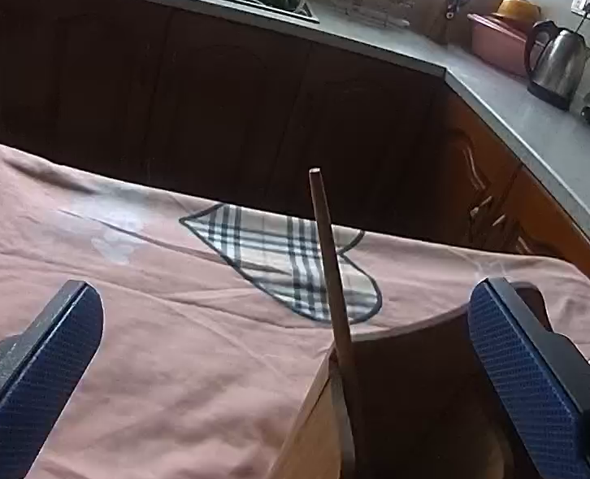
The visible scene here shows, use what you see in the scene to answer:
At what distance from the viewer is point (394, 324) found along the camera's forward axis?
441 millimetres

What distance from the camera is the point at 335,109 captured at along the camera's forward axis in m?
1.265

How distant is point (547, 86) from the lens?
1.283 m

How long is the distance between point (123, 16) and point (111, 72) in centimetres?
15.2

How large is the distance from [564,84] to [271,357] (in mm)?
1304

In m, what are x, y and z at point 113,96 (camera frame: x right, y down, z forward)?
(-0.473, -0.359, 1.203)

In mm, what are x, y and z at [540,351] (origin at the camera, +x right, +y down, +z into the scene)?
(49, 24, 91)

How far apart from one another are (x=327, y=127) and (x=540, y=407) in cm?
125.2

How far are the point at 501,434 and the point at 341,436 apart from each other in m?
0.074

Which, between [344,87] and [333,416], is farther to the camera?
[344,87]

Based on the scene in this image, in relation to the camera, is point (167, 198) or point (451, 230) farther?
point (451, 230)

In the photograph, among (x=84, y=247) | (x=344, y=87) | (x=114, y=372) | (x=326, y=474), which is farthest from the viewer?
(x=344, y=87)

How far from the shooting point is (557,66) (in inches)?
49.11

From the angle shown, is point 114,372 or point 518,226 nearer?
point 114,372

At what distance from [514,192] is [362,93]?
0.523 meters

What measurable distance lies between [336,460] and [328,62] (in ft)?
3.747

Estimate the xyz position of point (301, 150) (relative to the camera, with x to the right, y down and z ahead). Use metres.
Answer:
(0.019, -0.237, 1.333)

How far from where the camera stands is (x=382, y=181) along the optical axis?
4.572 feet

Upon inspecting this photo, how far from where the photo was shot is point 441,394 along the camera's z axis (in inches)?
8.66

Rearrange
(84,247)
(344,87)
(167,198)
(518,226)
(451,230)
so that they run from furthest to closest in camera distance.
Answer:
(344,87), (451,230), (518,226), (167,198), (84,247)

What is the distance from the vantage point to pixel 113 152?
1.302m

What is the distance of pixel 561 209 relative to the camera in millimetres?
743

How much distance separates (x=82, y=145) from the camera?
1281mm
